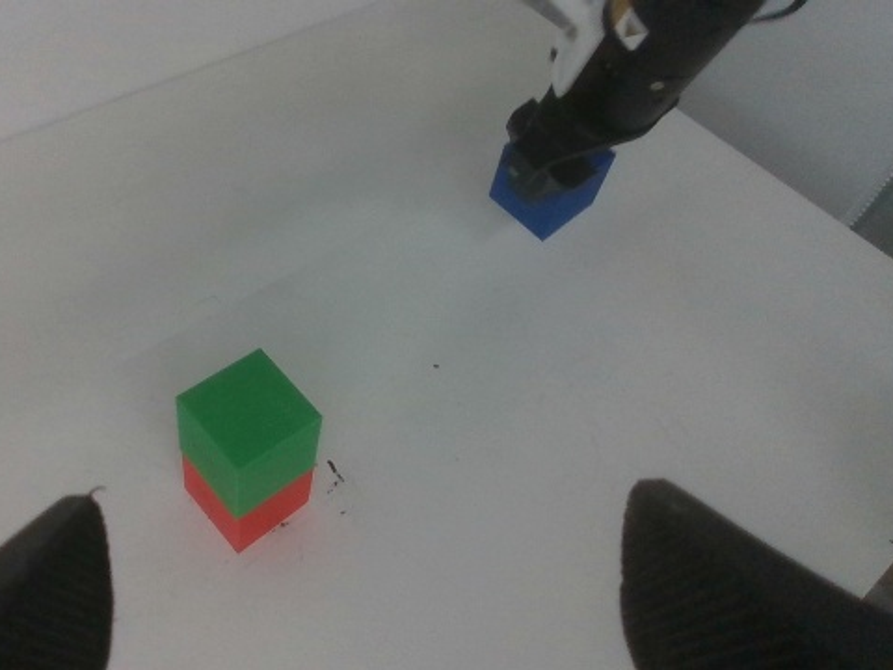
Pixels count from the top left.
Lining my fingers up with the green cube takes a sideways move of 1.8 inches to the left.
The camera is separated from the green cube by 15.9 inches.
